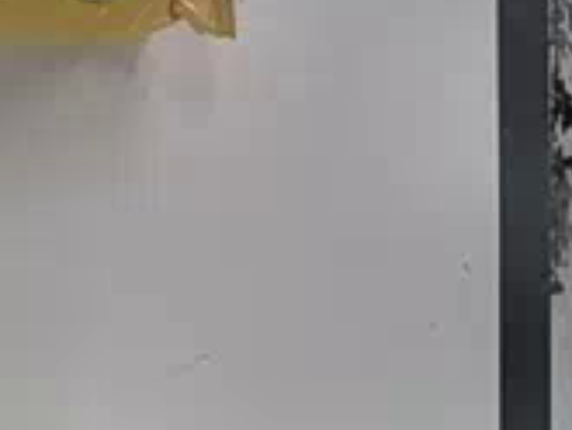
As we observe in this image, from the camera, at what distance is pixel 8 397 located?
223 millimetres

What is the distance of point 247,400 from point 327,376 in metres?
0.048

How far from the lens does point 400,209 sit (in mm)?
382

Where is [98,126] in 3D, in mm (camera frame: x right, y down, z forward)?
(-65, -31, 254)

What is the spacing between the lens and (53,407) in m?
0.235

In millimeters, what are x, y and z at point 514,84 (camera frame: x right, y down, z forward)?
(593, -351, 2152)

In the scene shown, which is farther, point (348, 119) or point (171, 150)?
point (348, 119)

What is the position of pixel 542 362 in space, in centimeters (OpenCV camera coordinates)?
(64.9, 38.2, 215.3)

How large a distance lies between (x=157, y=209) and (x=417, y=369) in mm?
173

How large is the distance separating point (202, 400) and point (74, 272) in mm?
73

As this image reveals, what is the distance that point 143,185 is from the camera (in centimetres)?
26.7

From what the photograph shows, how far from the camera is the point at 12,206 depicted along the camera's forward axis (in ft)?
0.745

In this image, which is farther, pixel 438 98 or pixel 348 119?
pixel 438 98

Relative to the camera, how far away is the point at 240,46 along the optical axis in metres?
0.308

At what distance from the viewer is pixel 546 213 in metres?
2.229

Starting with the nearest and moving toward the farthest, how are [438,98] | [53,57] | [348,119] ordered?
[53,57] < [348,119] < [438,98]

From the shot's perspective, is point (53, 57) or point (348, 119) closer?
point (53, 57)

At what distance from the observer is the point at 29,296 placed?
230 millimetres

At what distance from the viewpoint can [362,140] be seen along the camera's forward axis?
0.364m

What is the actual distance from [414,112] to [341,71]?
0.057 metres

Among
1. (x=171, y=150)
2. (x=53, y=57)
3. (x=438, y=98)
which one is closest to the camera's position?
(x=53, y=57)

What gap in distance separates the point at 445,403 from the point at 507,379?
1.707 meters

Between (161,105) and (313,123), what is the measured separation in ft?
0.282
